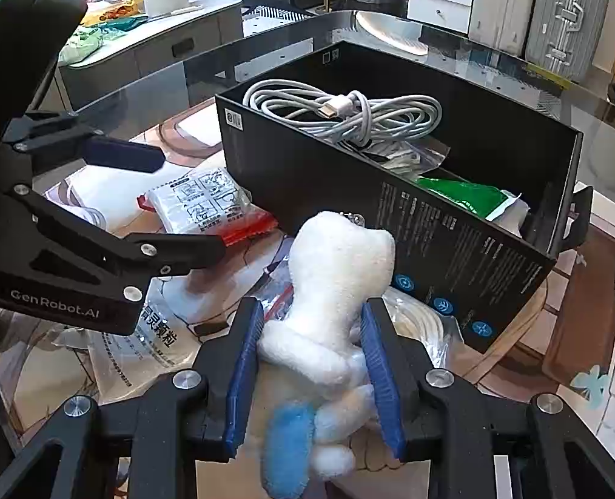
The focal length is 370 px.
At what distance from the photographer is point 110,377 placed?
0.454ft

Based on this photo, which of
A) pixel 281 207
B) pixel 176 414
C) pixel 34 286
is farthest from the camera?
pixel 281 207

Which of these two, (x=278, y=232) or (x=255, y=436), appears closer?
(x=255, y=436)

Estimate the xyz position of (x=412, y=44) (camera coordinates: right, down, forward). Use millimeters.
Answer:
(148, -286, 451)

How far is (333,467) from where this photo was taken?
102mm

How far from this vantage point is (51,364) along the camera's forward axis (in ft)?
0.513

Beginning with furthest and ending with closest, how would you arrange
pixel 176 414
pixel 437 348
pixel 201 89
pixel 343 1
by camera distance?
pixel 343 1 > pixel 201 89 > pixel 437 348 > pixel 176 414

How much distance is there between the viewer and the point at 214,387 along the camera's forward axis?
81mm

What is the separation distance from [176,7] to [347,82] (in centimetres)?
101.1

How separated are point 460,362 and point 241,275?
0.394ft

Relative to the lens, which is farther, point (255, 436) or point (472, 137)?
point (472, 137)

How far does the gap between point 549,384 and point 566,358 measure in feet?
0.067

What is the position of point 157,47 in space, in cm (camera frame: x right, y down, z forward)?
(-40.0, -52.6, 82.1)

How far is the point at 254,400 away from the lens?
4.16 inches

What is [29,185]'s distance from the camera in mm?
124

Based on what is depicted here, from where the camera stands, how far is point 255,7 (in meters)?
2.066

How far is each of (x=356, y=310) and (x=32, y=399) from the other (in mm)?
170

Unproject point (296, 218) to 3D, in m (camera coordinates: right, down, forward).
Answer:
(-0.006, -0.016, 0.199)

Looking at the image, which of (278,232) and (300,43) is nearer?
(278,232)

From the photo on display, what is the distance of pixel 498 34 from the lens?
1413mm

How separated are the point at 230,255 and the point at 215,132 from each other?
0.131m

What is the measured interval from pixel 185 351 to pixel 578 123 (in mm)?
467

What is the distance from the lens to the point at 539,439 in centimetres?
5.8
